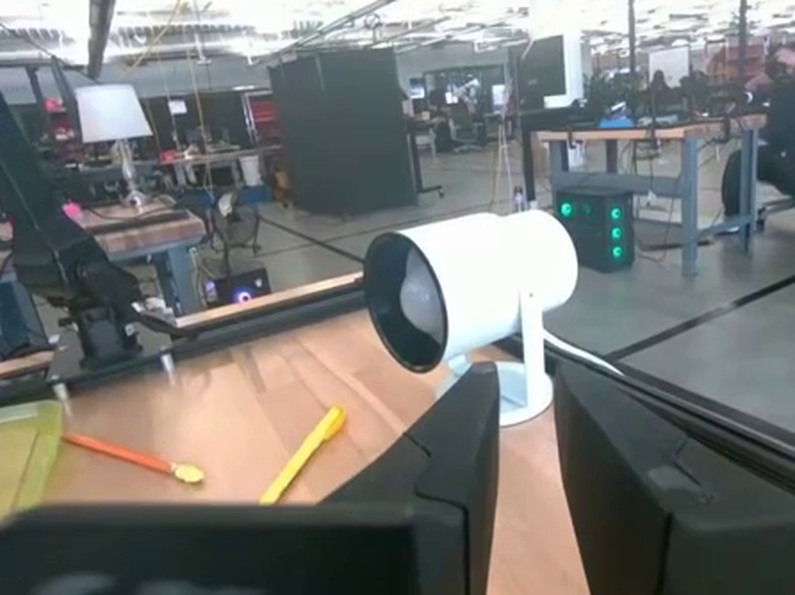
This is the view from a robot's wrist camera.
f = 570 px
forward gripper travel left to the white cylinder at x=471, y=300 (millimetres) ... 290
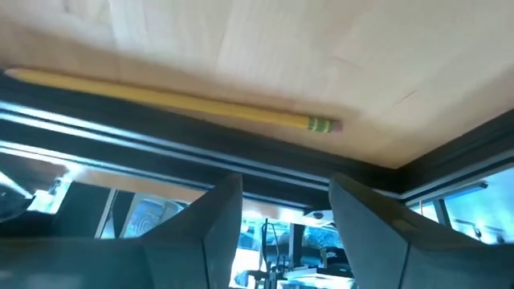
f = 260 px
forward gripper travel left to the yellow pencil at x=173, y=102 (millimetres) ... 44
